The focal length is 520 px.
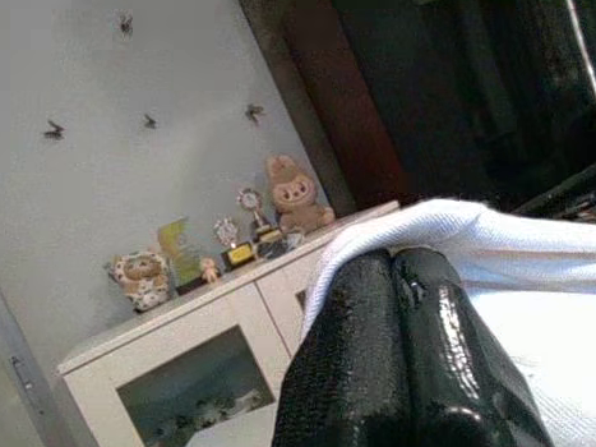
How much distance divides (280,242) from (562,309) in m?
0.981

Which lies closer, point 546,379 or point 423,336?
point 423,336

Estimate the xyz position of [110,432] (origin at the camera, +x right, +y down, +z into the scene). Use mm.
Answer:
(-324, 363, 923)

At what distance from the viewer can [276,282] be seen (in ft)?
3.435

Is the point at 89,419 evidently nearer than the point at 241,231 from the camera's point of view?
Yes

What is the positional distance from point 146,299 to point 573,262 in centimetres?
121.1

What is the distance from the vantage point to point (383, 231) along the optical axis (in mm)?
90

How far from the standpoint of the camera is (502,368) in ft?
0.207

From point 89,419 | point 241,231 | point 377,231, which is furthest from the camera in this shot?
point 241,231

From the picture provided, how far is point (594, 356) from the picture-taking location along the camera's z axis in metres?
0.096

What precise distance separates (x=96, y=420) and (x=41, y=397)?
0.410 m

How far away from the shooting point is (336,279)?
8.3 cm

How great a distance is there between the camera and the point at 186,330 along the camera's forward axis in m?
0.984

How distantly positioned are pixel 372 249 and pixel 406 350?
2.7cm

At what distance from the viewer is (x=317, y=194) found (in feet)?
4.693

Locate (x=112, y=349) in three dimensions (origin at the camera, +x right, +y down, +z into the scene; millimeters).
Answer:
(-325, 223, 944)

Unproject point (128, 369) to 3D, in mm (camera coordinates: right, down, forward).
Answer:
(-300, 260, 946)

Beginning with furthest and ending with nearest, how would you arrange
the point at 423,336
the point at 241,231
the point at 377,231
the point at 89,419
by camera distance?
the point at 241,231 → the point at 89,419 → the point at 377,231 → the point at 423,336

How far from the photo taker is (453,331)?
0.065 m

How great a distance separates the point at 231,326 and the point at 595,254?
946 millimetres

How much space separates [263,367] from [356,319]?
99.1cm

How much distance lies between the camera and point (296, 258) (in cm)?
106.5

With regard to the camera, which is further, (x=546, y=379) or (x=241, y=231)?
(x=241, y=231)
